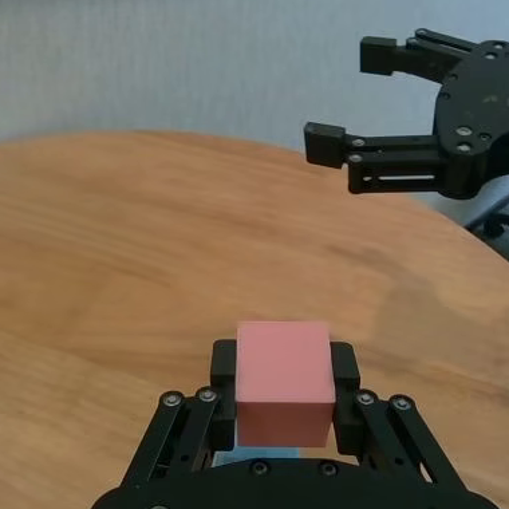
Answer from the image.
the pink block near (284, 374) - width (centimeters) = 3
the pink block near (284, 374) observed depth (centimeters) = 16
